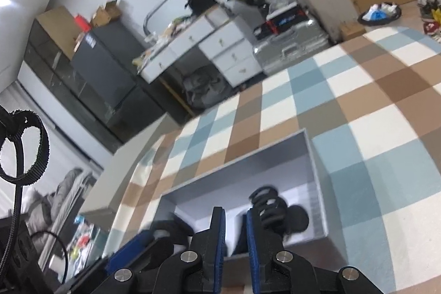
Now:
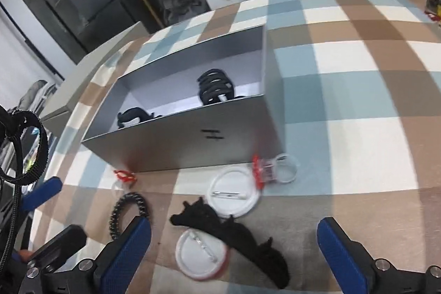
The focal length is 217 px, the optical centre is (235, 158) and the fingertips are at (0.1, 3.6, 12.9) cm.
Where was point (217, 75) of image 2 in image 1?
[269, 194]
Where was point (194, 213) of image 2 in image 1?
out of view
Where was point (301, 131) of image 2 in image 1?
[359, 233]
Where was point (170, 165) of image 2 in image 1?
[235, 284]
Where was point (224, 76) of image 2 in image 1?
[277, 194]
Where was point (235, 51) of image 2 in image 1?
[280, 160]
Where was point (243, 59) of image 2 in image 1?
[289, 166]
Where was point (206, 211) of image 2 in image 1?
out of view
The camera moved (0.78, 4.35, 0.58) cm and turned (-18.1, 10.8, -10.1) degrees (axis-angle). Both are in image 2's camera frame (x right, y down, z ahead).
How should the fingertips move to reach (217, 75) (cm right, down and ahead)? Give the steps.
Same point in image 1: (269, 194)
Lens distortion: too large to triangulate
Depth ≈ 16.6 cm
Right of the camera ≈ -1.5 cm
Down from the camera ≈ -6.7 cm
From the fingertips = (right, down, depth) − fingertips = (-1.5, -6.7, 16.6) − (0.1, 3.6, 12.9) = (-1.6, -10.3, 3.7) cm
Is that point where the fingertips would close? no
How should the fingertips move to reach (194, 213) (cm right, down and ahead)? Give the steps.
Same point in image 1: out of view, so can't triangulate
Depth ≈ 14.3 cm
Right of the camera ≈ -2.8 cm
Down from the camera ≈ 3.8 cm
From the fingertips = (right, down, depth) − fingertips = (-2.8, 3.8, 14.3) − (0.1, 3.6, 12.9) = (-2.9, 0.2, 1.4) cm
Is that point where the fingertips would close? maybe
